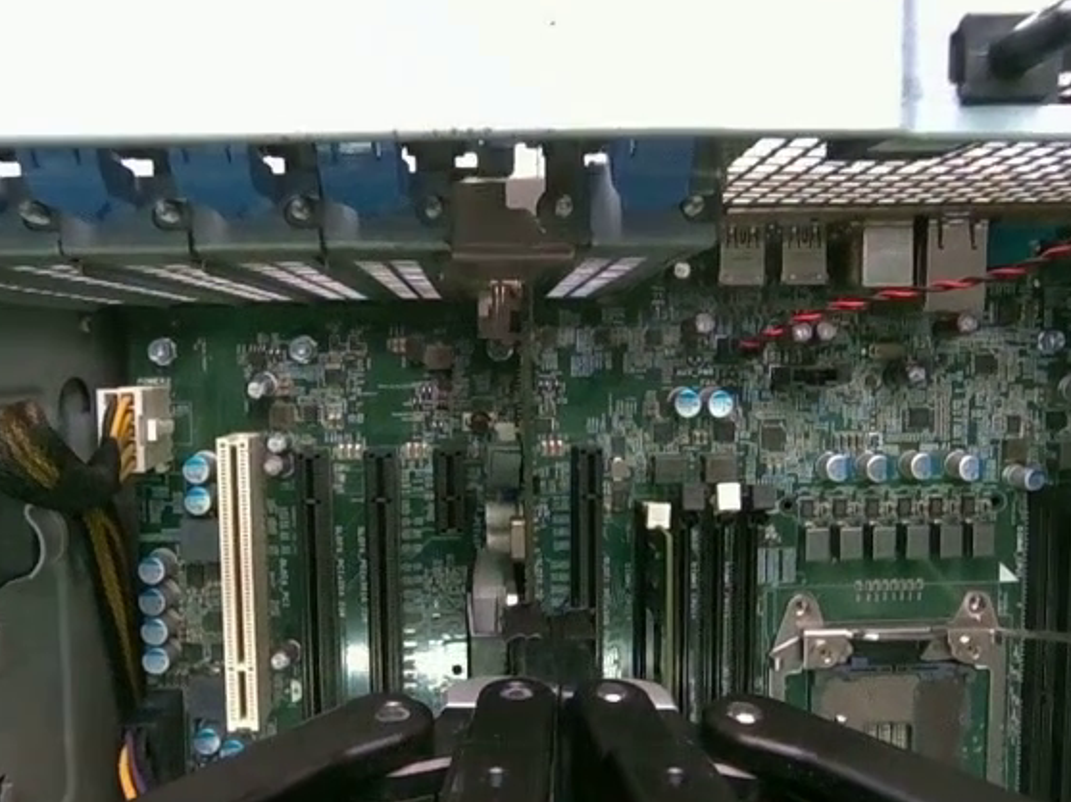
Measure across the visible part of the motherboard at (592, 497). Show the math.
Actual size ~ 27.3 cm
Edges: (138, 486), (1028, 509)
Apparent size = sqrt((1028 - 138)**2 + (509 - 486)**2) = 890 px
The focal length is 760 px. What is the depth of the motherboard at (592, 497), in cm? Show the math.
Depth = focal length * actual size / apparent size = 760 * 27.3 / 890 = 23.3 cm
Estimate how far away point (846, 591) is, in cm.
23.2
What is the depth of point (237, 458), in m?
0.214
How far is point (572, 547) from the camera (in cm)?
22.8
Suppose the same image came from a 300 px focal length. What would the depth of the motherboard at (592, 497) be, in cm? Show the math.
Depth = focal length * actual size / apparent size = 300 * 27.3 / 890 = 9.2 cm
